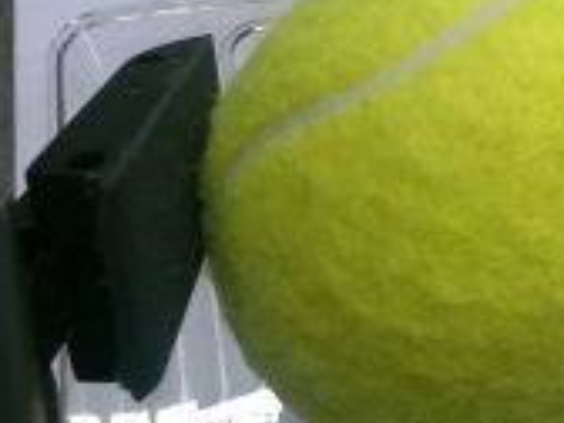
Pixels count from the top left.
- what is distance of the yellow tennis ball seen at (x=471, y=206) to the camera
Answer in inches. A rough figure will do.
- The yellow tennis ball seen at (x=471, y=206) appears at a camera distance of 2 inches.
- Could you figure out which of the point at (x=498, y=18) and the point at (x=62, y=307) is farther away?
- Checking the point at (x=498, y=18) against the point at (x=62, y=307), the farther from the camera turns out to be the point at (x=62, y=307).
- What distance separates the point at (x=320, y=401) from the camera? Answer in inches. A rough figure will do.
- The point at (x=320, y=401) lies at roughly 3 inches from the camera.
- If I'm looking through this camera, how far away is the point at (x=256, y=203)? Answer in inches. A rough figure will do.
- The point at (x=256, y=203) has a depth from the camera of 3 inches.
- At what distance from the camera does the point at (x=82, y=229) appear? Answer in inches. A rough figure will do.
- The camera sees the point at (x=82, y=229) at a depth of 3 inches.
- the camera and the point at (x=498, y=360) less than 3 inches apart?
- Yes.
